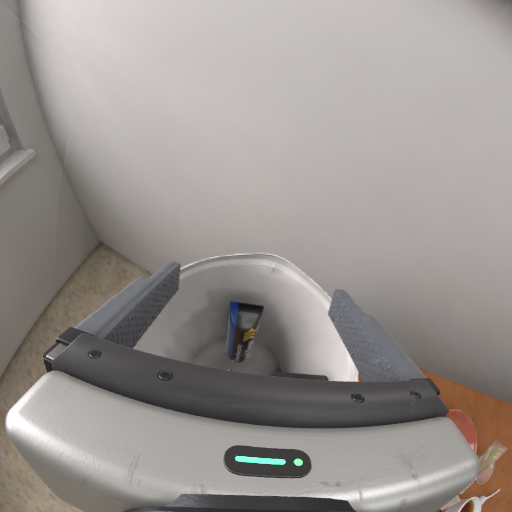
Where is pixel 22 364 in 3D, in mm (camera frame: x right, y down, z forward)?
(-1356, 630, 941)

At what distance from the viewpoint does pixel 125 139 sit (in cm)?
64.0

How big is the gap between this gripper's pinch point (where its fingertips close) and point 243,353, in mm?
273

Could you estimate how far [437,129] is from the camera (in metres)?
0.295

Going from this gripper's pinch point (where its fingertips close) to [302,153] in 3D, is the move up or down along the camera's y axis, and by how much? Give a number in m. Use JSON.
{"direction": "up", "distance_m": 0.224}

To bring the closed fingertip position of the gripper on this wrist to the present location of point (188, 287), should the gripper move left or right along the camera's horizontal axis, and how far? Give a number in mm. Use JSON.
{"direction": "left", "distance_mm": 94}

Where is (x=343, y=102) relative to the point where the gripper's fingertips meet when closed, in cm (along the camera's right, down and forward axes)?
(14.1, -27.6, 13.9)

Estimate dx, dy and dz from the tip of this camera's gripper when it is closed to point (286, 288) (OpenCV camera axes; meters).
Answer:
(0.043, 0.019, 0.155)

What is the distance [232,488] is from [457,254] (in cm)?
59.5

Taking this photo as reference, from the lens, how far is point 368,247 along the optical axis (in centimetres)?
55.1

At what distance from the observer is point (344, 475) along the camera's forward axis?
39 mm

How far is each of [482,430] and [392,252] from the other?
2.111 ft

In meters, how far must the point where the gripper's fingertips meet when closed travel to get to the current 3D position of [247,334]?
0.205

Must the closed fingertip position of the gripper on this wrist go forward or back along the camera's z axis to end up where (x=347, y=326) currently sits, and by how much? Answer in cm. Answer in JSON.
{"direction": "back", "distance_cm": 4.3}

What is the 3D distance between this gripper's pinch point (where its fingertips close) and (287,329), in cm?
24.4

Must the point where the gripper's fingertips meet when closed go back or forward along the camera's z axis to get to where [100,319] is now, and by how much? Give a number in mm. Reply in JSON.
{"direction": "back", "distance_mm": 108}

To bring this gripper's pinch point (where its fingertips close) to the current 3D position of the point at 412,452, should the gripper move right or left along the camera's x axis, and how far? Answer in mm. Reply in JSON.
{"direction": "right", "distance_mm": 40}

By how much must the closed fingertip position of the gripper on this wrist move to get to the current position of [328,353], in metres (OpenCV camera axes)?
(0.102, 0.109, 0.125)

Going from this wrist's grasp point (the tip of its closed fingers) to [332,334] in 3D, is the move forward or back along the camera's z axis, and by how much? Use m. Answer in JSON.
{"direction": "forward", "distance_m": 0.115}

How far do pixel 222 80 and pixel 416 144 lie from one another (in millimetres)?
365
